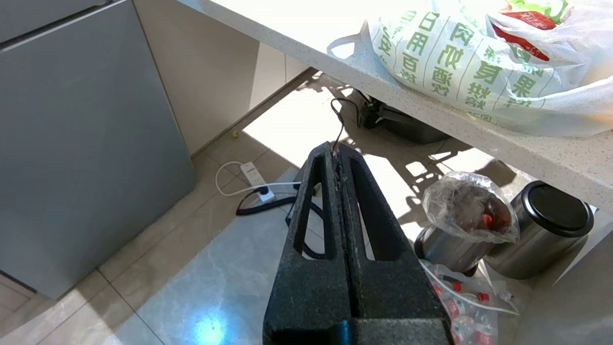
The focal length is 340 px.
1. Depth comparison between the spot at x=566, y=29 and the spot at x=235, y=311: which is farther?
The spot at x=235, y=311.
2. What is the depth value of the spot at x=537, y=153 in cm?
45.5 cm.
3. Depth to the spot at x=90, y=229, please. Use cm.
110.7 cm.
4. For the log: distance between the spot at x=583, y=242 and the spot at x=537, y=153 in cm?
82.6 cm.
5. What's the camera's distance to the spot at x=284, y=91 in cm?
180.5 cm.
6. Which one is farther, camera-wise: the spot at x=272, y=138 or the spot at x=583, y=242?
The spot at x=272, y=138.
